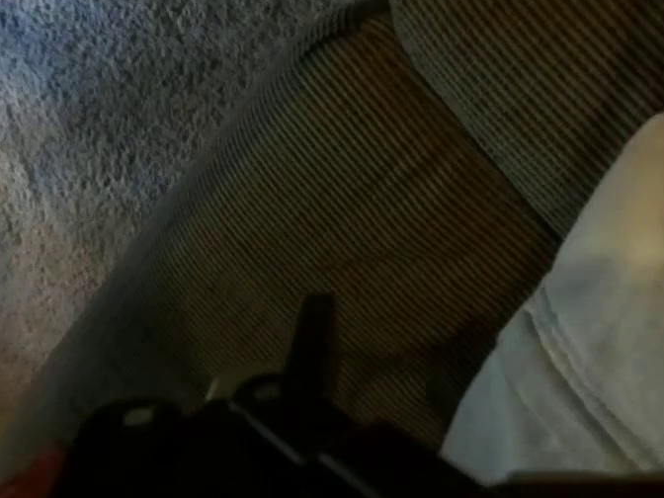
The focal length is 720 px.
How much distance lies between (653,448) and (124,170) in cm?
110.6

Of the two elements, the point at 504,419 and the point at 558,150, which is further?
the point at 558,150

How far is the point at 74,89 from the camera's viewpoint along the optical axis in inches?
47.47

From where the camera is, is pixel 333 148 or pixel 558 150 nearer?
pixel 558 150

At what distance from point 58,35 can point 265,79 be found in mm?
822

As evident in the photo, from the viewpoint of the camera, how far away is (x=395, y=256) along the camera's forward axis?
47.6cm

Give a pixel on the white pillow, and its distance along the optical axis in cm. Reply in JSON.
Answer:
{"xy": [641, 344], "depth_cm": 21.4}

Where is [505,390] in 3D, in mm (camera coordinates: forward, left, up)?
(253, -61, -50)

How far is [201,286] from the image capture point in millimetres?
567

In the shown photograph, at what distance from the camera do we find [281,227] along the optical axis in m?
0.509

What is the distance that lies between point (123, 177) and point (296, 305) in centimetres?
77.3

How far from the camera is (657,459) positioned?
21.0cm

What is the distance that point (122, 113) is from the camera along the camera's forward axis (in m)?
1.173

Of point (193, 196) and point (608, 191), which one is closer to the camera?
point (608, 191)

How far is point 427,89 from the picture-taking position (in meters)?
0.439

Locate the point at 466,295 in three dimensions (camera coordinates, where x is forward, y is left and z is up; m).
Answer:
(0.468, -0.088, -0.031)

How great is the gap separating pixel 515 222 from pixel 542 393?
21.5 cm

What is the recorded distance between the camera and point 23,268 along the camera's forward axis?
1.430 metres
